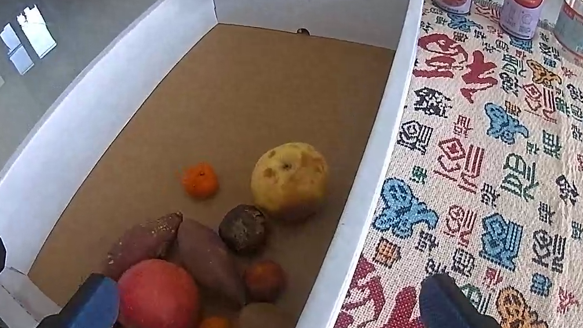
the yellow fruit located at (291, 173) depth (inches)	10.9
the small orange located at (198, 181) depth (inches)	12.8
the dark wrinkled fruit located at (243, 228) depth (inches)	11.2
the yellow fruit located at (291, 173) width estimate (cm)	6.1
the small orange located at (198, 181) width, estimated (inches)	1.3
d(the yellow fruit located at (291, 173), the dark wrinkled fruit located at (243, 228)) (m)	0.059
